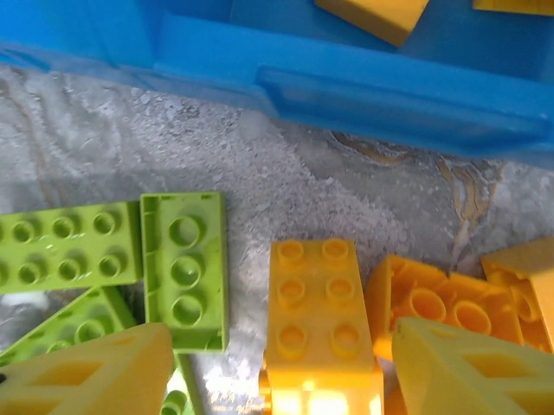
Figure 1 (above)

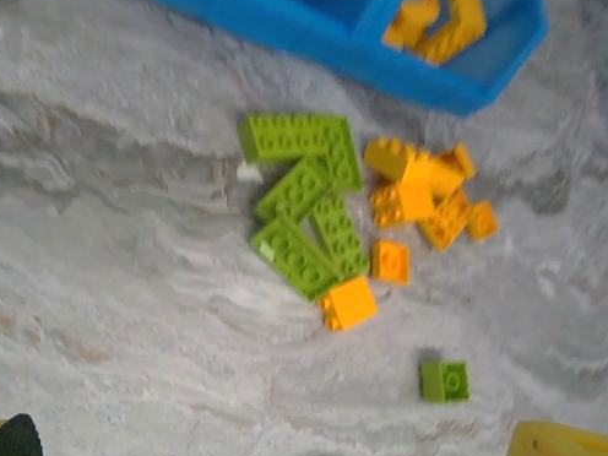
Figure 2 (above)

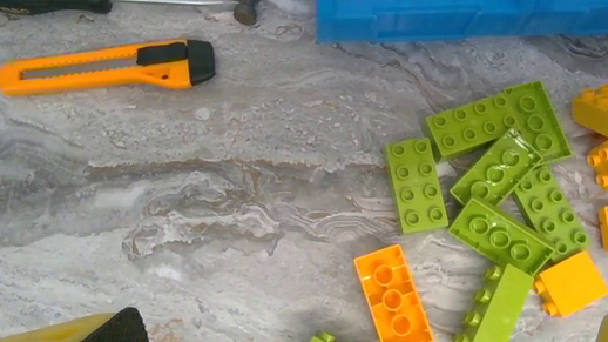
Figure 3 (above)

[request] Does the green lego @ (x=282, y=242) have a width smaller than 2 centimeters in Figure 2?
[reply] No
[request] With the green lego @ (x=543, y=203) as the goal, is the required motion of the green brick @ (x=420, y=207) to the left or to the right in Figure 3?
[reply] Right
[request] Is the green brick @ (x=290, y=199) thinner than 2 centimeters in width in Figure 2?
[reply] No
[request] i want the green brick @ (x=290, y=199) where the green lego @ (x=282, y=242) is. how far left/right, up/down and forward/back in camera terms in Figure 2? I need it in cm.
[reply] Left 0.6 centimeters, then down 3.1 centimeters, then back 0.9 centimeters
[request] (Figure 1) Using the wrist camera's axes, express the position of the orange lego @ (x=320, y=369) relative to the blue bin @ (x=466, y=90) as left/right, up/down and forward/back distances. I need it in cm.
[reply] Left 3.3 centimeters, then down 7.5 centimeters, then forward 1.7 centimeters
